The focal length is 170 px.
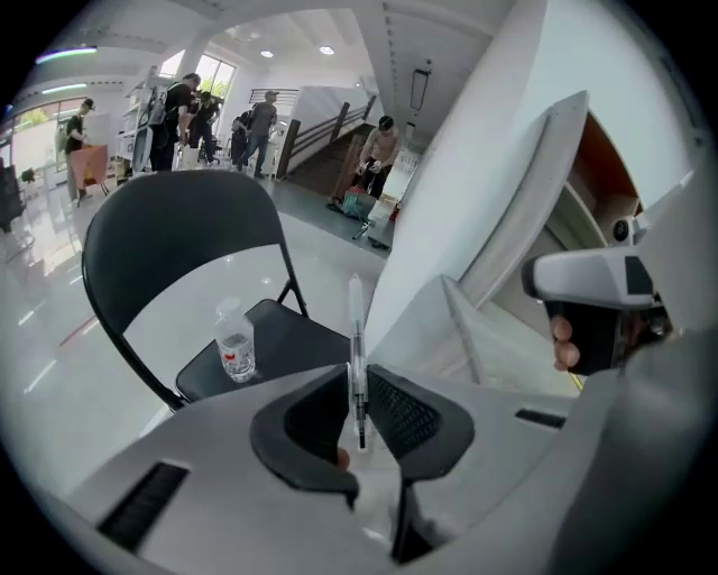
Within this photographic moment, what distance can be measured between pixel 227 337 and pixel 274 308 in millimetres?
296

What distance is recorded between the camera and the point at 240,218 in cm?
31.7

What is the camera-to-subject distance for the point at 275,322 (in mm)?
477

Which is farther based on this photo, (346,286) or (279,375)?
(346,286)

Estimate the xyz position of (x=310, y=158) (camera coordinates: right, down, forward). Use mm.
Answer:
(-1096, -2967, 3363)

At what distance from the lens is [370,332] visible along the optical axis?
858 mm

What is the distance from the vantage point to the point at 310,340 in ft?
1.558

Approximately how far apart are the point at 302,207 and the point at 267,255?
0.911 metres

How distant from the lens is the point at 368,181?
7.455 feet

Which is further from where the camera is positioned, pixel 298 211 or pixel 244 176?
pixel 298 211

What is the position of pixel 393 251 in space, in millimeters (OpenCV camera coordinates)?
(330, -309, 1497)

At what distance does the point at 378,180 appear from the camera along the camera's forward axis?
2262 millimetres

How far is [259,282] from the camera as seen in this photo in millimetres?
1180

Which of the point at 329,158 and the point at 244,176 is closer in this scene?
the point at 244,176

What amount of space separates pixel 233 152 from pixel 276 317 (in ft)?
13.584

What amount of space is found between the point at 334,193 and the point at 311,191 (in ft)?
1.582

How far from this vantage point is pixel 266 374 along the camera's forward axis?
0.344m
